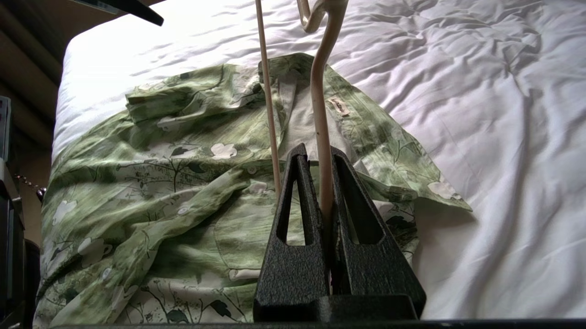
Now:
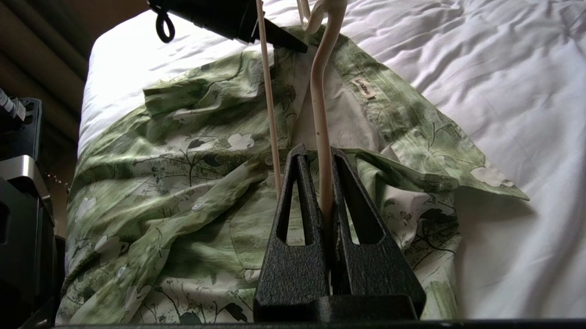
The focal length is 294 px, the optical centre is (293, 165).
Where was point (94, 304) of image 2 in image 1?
[78, 305]
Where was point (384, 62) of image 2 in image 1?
[357, 83]
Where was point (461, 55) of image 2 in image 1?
[423, 81]
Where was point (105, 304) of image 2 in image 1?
[89, 304]
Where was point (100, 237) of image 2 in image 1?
[83, 239]
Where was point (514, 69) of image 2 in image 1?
[466, 97]
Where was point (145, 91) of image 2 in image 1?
[129, 98]
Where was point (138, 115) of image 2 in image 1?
[120, 120]
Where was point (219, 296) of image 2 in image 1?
[205, 294]
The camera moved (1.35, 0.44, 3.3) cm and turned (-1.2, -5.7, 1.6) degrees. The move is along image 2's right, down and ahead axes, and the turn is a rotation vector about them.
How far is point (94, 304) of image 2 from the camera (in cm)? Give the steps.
In image 1: (78, 305)
Lens distortion: small
Without the rotation = (78, 305) rotated by (1.2, 5.7, -1.6) degrees = (125, 294)
Shift in x = 125 - 94 = 31 px
Pixels from centre = 125 - 293 = -168 px
Depth = (focal length * move right - pixels from centre * move ahead) / shift = (294 * 1.35 - (-168) * 3.3) / 31 = (396.9 - (-554.4)) / 31 = 951.3 / 31 = 30.7 cm
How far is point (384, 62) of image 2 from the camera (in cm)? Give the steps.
In image 1: (357, 83)
Lens distortion: small
Without the rotation = (357, 83) rotated by (1.2, 5.7, -1.6) degrees = (386, 72)
Shift in y = 72 - 62 = 10 px
Pixels from centre = 72 - 165 = -93 px
Depth = (focal length * move down - pixels from centre * move ahead) / shift = (294 * 0.44 - (-93) * 3.3) / 10 = (129.36 - (-306.9)) / 10 = 436.26 / 10 = 43.6 cm
